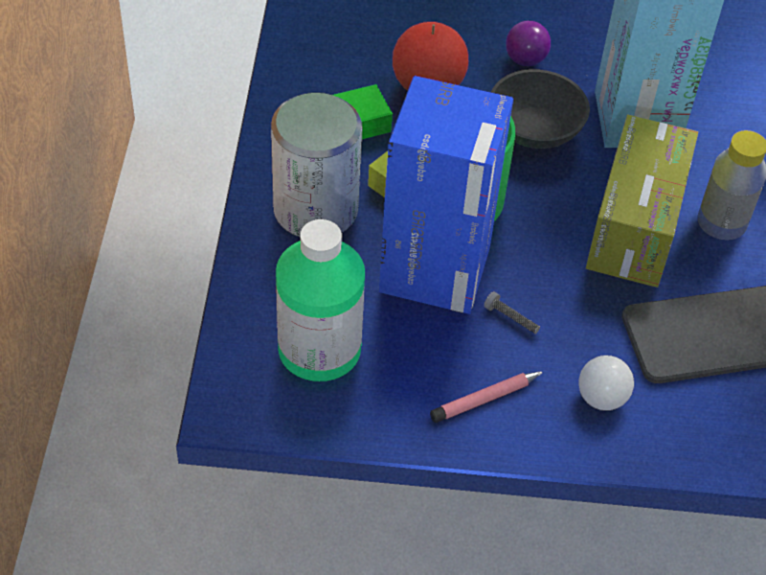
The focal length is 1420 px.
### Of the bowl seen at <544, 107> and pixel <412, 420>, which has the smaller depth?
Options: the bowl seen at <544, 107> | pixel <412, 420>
pixel <412, 420>

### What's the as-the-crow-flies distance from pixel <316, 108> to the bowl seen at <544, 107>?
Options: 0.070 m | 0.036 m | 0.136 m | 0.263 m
0.263 m

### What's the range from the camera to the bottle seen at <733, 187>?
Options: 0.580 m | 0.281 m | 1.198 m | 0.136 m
1.198 m

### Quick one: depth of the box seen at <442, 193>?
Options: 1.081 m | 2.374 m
1.081 m

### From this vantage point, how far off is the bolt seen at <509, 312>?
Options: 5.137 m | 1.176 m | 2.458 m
1.176 m

